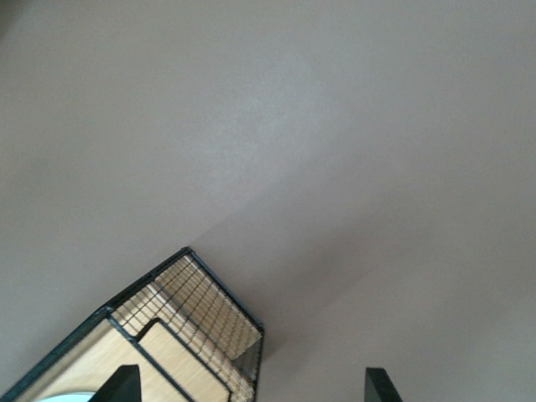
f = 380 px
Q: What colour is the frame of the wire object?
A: Black
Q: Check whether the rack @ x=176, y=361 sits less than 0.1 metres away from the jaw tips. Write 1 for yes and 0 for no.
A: 0
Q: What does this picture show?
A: A black wire rack or basket with light wood-coloured surfaces sits in the lower left against a plain grey background, with dark gripper tips at the bottom edge.
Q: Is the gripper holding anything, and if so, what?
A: Nothing that can be seen
